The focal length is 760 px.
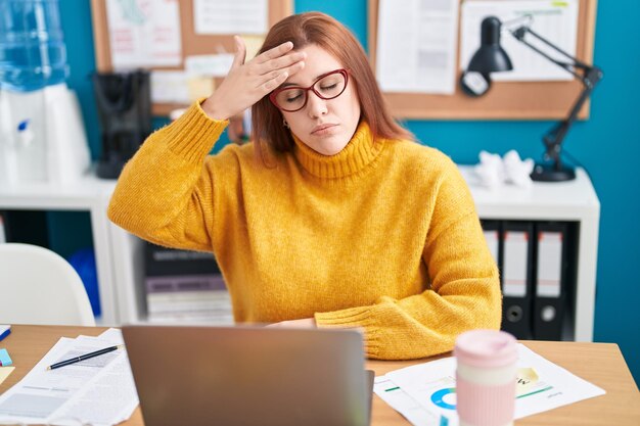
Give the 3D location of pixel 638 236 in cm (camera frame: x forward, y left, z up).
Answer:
(257, -108, -8)

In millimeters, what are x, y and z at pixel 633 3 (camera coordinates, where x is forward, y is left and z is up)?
(2422, -1003, 671)

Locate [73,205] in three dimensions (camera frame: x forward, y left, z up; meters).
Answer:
(2.43, 0.79, 0.02)

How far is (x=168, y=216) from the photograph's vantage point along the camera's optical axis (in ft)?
5.05

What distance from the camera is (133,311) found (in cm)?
253

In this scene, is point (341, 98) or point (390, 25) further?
point (390, 25)

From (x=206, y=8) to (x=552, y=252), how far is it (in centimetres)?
144

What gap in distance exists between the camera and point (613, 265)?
2.60 metres

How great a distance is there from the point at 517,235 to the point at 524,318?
0.89ft

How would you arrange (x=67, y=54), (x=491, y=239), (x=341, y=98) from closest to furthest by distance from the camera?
(x=341, y=98) < (x=491, y=239) < (x=67, y=54)

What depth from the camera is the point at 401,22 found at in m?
2.56

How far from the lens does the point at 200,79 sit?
2.73m

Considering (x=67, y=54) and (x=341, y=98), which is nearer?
(x=341, y=98)

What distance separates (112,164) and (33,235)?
459 millimetres

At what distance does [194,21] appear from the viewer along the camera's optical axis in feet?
8.82

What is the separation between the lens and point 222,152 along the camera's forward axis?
5.49ft

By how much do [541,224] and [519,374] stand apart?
1.11m

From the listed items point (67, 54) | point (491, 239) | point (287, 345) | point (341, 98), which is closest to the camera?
point (287, 345)

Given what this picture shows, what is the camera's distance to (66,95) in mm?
2674

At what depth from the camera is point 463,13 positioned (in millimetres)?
2506

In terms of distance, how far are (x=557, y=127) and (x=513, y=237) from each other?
1.46ft

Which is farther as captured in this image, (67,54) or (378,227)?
(67,54)

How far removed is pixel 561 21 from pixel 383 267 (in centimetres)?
136
